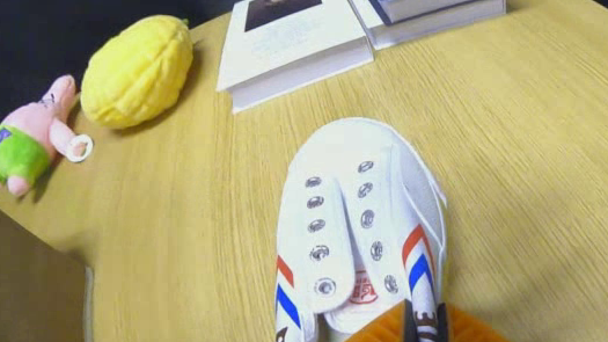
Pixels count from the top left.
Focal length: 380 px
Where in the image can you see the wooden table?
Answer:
(605, 182)
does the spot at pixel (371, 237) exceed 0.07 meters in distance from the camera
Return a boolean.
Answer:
true
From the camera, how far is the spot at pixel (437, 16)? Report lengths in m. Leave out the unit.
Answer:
0.34
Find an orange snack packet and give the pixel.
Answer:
not in this picture
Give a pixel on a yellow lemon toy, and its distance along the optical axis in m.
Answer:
(138, 71), 0.40 meters
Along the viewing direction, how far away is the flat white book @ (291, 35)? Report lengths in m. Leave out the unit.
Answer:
0.40
